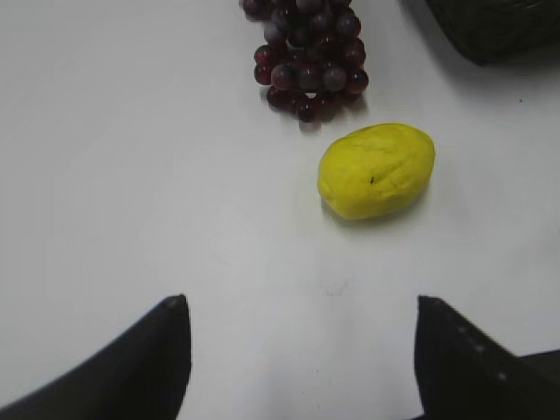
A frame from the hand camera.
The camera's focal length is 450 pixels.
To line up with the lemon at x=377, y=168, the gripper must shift right.
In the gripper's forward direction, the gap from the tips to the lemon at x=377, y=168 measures 6.1 inches.
